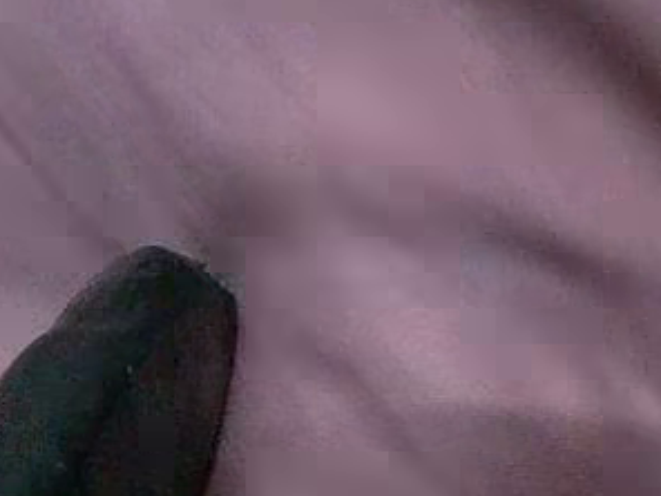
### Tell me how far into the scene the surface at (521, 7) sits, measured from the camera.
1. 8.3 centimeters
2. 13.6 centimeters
1

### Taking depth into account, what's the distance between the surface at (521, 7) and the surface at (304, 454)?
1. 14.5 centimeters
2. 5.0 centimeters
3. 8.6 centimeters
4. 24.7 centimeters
2

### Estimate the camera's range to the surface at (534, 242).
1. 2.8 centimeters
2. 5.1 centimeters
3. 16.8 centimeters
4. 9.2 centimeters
4

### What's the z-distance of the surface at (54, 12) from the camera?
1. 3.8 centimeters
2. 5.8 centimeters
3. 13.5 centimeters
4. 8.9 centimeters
4

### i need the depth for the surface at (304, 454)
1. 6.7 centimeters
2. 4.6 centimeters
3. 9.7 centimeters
3

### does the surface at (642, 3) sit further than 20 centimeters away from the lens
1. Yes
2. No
2

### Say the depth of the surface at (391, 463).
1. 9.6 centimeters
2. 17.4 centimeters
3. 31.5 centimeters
1

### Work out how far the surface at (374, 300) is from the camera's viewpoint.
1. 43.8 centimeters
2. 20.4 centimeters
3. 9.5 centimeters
3

